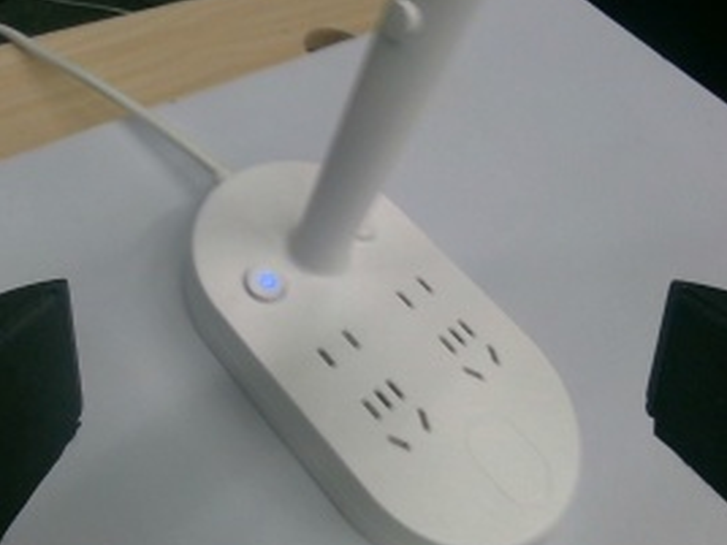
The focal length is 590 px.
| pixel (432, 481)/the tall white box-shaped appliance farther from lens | Not in view |
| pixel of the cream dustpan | No cream dustpan visible |
| pixel of the stem | (372, 109) |
